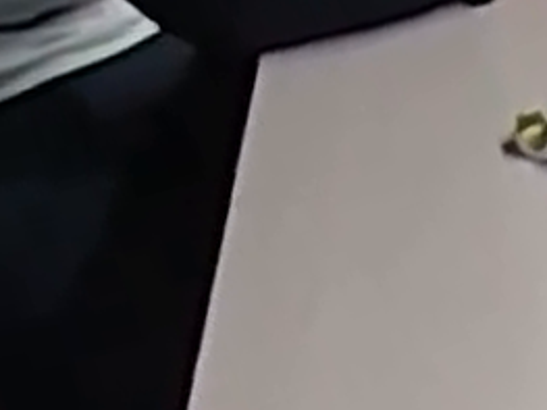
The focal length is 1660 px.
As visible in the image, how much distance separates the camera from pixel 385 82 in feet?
2.739

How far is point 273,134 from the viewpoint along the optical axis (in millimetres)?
819

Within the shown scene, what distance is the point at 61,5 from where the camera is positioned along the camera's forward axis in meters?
1.051

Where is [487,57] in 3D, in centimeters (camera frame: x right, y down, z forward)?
(11.4, -7.8, 87.6)

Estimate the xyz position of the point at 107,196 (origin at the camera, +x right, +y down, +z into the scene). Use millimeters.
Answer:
(-105, -5, 1062)

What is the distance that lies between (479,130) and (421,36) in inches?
4.05

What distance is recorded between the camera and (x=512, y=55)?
34.61 inches

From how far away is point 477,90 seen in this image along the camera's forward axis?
838 millimetres

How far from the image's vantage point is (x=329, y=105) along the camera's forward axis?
0.832 m

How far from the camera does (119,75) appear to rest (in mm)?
1049

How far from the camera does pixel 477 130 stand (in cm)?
79.9

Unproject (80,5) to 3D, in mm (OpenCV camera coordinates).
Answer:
(-120, -124, 1051)

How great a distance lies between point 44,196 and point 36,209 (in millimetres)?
14

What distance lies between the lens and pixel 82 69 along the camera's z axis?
109.0 cm

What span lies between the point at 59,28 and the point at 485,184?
15.37 inches
